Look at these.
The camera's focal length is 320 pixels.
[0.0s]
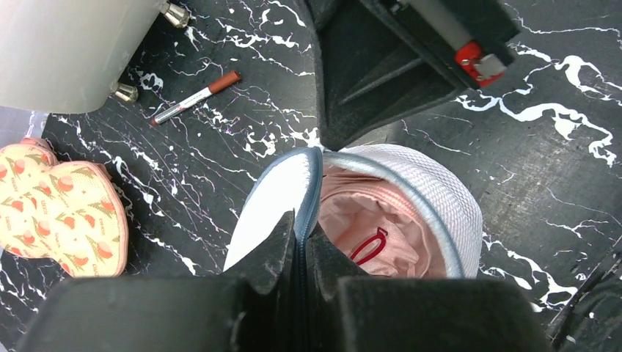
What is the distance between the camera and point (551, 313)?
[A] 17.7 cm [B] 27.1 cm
[B]
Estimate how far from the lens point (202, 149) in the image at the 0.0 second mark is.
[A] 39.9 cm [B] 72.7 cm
[A]
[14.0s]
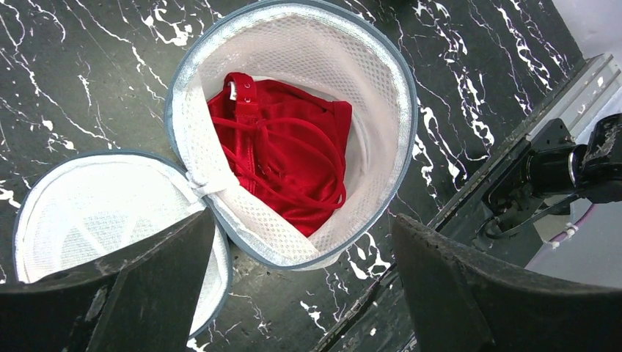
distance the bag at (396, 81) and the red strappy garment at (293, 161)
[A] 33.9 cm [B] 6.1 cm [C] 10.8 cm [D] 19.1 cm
[C]
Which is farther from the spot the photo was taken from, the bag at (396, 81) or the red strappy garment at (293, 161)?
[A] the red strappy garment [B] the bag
[A]
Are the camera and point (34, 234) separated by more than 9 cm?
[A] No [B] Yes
[B]
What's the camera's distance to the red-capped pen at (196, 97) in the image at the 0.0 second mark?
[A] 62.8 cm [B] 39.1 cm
[B]
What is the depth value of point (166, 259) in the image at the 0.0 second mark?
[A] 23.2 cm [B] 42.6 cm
[B]
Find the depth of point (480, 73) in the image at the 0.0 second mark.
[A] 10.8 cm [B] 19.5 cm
[A]
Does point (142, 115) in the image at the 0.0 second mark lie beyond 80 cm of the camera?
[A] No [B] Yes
[A]
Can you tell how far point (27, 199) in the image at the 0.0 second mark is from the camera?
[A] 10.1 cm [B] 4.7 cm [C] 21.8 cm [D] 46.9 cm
[D]
